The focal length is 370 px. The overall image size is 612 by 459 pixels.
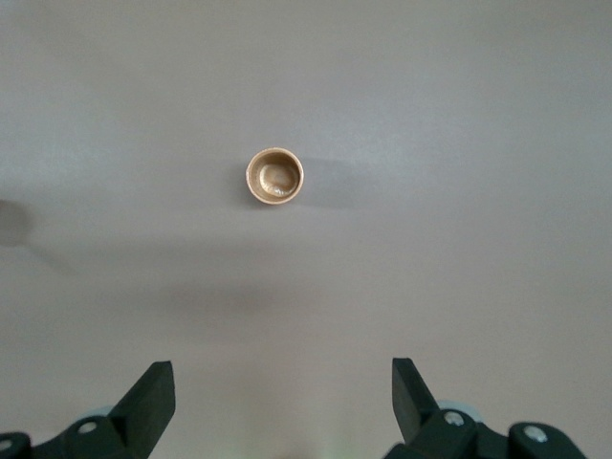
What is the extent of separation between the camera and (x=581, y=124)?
0.633m

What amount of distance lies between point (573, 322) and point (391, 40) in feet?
1.978

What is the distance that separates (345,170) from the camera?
2.107 ft

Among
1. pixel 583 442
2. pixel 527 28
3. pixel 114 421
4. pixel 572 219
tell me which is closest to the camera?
pixel 114 421

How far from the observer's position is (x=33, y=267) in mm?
661

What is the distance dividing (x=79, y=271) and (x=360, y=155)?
0.543m

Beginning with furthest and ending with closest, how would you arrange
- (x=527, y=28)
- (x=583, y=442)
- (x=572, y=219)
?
(x=583, y=442) > (x=572, y=219) > (x=527, y=28)

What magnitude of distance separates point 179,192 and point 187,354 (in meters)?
0.298

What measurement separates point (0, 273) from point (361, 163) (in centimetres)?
67.6

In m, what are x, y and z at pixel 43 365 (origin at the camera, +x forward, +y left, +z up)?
(0.686, 0.496, -0.252)

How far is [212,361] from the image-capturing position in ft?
2.249

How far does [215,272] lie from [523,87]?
622mm

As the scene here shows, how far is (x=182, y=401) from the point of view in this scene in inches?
27.39

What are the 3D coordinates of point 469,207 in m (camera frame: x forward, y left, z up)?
(0.650, -0.285, 0.041)

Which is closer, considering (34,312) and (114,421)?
(114,421)

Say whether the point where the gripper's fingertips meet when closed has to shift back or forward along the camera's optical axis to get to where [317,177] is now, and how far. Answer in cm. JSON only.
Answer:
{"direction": "forward", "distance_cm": 48.0}

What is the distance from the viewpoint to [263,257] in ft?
2.171

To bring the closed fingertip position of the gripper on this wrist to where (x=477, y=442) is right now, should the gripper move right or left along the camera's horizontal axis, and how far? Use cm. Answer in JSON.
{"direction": "right", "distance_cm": 5.6}

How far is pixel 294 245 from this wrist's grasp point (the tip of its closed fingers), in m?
0.497

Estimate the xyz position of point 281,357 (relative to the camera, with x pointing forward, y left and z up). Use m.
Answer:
(0.686, 0.050, -0.234)

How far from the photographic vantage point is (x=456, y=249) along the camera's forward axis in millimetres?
659

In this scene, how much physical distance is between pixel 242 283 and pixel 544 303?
552mm

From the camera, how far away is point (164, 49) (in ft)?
2.019

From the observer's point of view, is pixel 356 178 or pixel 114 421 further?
pixel 356 178

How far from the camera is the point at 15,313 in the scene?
671mm

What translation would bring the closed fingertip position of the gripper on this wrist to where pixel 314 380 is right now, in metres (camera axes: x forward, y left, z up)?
(0.528, -0.021, -0.220)

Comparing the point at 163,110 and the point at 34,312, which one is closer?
the point at 163,110
